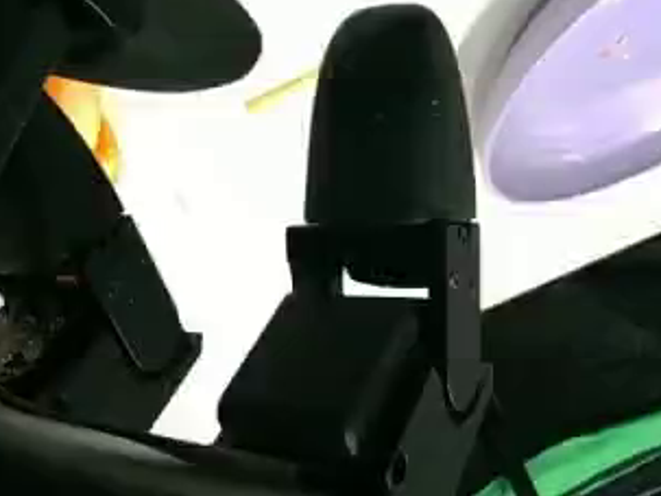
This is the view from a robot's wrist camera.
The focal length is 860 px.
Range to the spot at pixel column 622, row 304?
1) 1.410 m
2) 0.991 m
2)
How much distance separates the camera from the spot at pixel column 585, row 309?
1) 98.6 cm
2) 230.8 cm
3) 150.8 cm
1)
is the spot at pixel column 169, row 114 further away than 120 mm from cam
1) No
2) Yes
2)
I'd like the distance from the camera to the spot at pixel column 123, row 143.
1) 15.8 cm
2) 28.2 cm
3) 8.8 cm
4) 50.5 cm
2)
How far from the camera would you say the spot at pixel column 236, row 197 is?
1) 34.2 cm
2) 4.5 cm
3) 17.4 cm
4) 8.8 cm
1)
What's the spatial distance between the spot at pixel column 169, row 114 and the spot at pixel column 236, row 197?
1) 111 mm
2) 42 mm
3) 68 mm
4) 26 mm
3)
